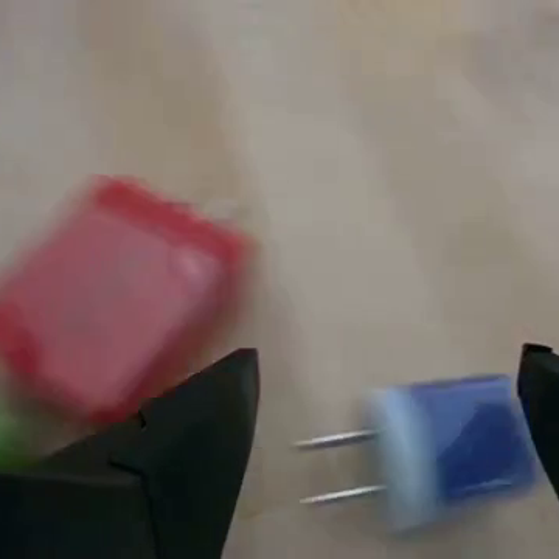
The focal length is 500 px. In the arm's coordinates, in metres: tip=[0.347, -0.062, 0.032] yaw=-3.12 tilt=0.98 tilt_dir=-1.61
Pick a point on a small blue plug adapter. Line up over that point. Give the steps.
Small blue plug adapter: at (449, 447)
Where the gripper would land: (378, 391)
Gap right in the image ≈ 0.015 m
Gap up in the image ≈ -0.014 m
Image right, in the arm's axes = (cos(yaw), sin(yaw)) = (cos(-3.12), sin(-3.12)) = (-1.000, -0.022)
Image up, in the arm's axes = (-sin(yaw), cos(yaw)) = (0.022, -1.000)
Move = gap right × image right + gap up × image up = 0.015 × (-1.000, -0.022) + (-0.014) × (0.022, -1.000) = (-0.015, 0.014) m
New position = tip + move = (0.347, -0.062) + (-0.015, 0.014) = (0.332, -0.048) m
Distance to move = √((-0.015)² + 0.014²) = 0.021 m
Lined up to begin with (within 0.02 m)? 0.021 ≥ 0.02, so no
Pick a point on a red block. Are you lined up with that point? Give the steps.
Red block: at (104, 295)
Where the gripper would land: (378, 391)
Gap right in the image ≈ -0.066 m
Gap up in the image ≈ 0.017 m
Image right, in the arm's axes = (cos(yaw), sin(yaw)) = (cos(-3.12), sin(-3.12)) = (-1.000, -0.022)
Image up, in the arm's axes = (-sin(yaw), cos(yaw)) = (0.022, -1.000)
Move = gap right × image right + gap up × image up = -0.066 × (-1.000, -0.022) + 0.017 × (0.022, -1.000) = (0.066, -0.016) m
New position = tip + move = (0.347, -0.062) + (0.066, -0.016) = (0.413, -0.078) m
Distance to move = √(0.066² + (-0.016)²) = 0.068 m
Lined up (within 0.02 m)? 0.068 ≥ 0.02, so no
